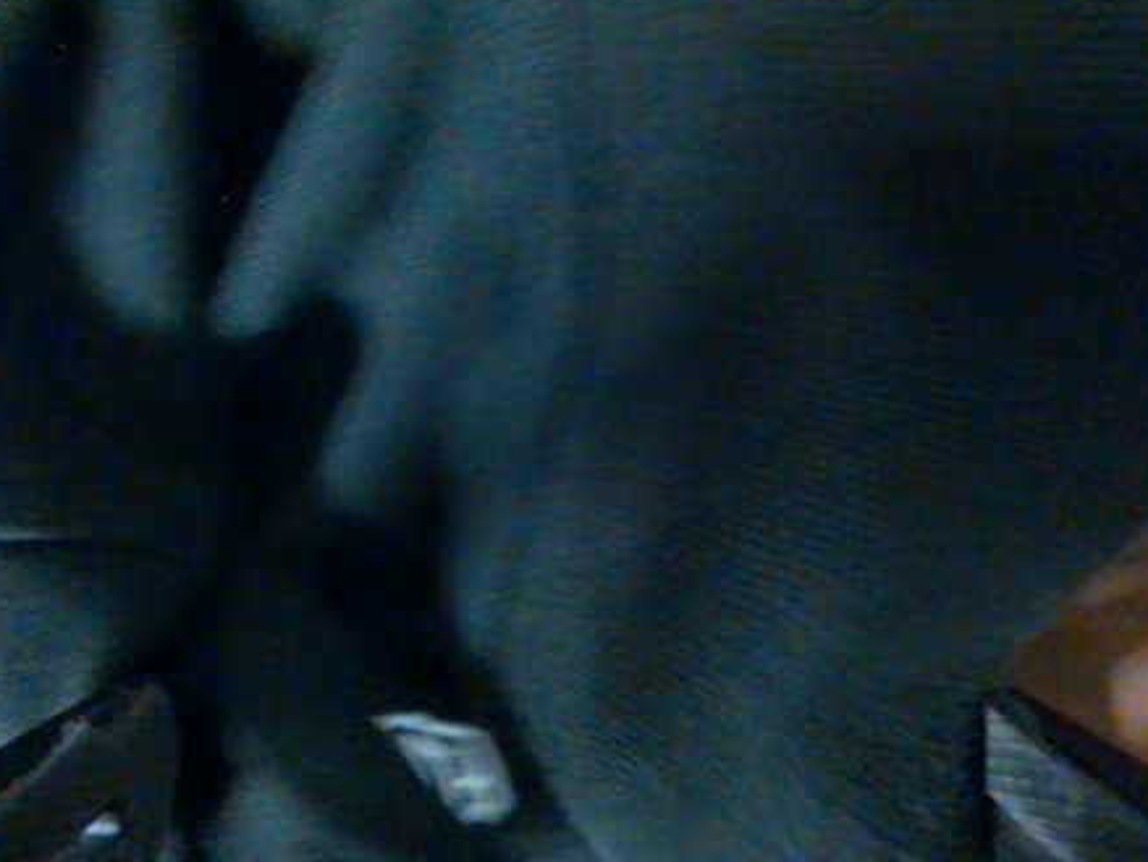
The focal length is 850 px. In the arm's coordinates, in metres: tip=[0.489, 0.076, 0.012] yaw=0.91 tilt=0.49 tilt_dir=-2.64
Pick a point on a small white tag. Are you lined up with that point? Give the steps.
Small white tag: at (441, 758)
Where the gripper would land: (566, 713)
Offset right in the picture ≈ -0.017 m
Offset up in the picture ≈ -0.011 m
Picture right, in the arm's axes = (cos(yaw), sin(yaw)) = (cos(0.91), sin(0.91)) = (0.614, 0.790)
Picture up, in the arm's axes = (-sin(yaw), cos(yaw)) = (-0.790, 0.614)
Move = offset right · picture right + offset up · picture up = -0.017 · (0.614, 0.790) + (-0.011) · (-0.790, 0.614) = (-0.002, -0.020) m
Goal = tip + move = (0.489, 0.076) + (-0.002, -0.020) = (0.487, 0.056) m
Distance to move = √((-0.002)² + (-0.020)²) = 0.02010 m
Lined up (within 0.02 m)? 0.02010 ≥ 0.02, so no
